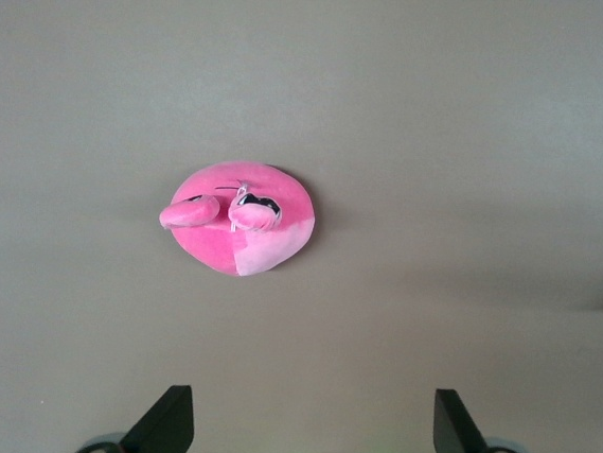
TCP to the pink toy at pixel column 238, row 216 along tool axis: 27 cm
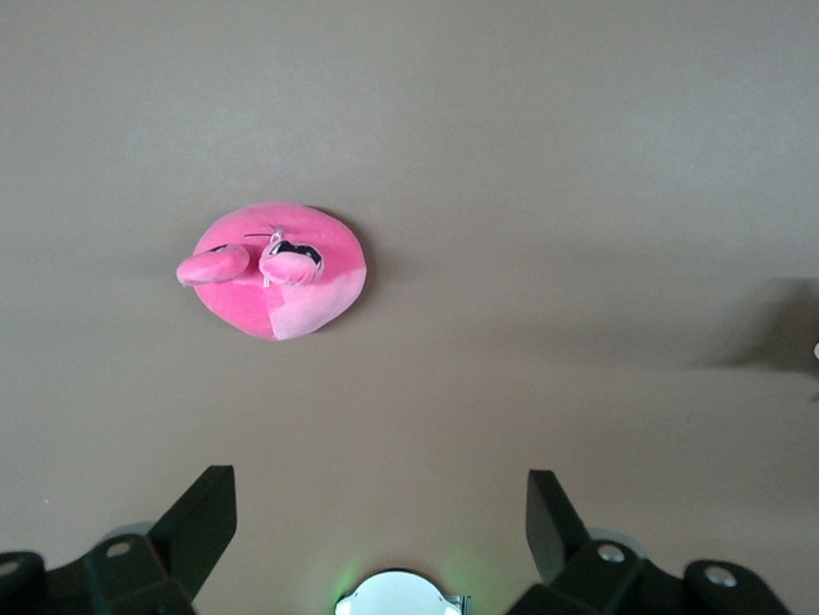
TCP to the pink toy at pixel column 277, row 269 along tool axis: 27 cm
